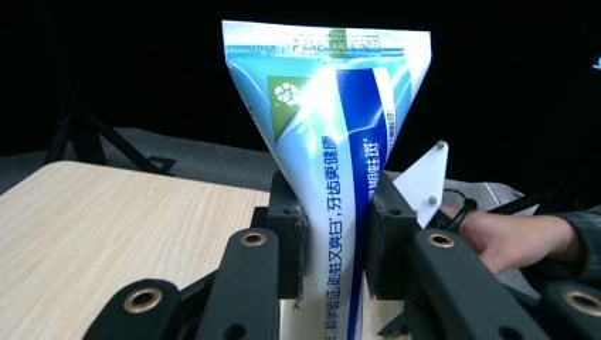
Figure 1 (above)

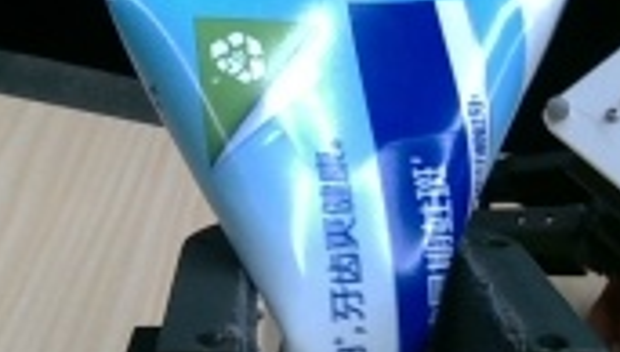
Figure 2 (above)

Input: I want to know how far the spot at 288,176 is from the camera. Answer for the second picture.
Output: Approx. 0.087m.
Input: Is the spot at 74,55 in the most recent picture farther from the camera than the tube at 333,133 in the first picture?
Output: Yep.
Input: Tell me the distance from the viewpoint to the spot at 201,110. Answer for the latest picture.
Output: Approx. 0.087m.
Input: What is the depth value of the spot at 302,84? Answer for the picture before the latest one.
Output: Approx. 0.080m.
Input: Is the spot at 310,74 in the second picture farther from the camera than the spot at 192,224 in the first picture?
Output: Nope.
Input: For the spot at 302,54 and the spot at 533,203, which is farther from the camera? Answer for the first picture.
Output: The spot at 533,203.
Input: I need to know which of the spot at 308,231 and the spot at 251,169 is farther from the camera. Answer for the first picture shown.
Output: The spot at 251,169.
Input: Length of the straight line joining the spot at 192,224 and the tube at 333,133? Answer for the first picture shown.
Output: Approx. 0.340m.
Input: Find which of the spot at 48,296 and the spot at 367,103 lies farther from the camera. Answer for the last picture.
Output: The spot at 48,296.
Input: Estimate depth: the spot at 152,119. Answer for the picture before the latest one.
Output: Approx. 1.413m.
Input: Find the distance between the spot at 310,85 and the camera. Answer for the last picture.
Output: Approx. 0.089m.
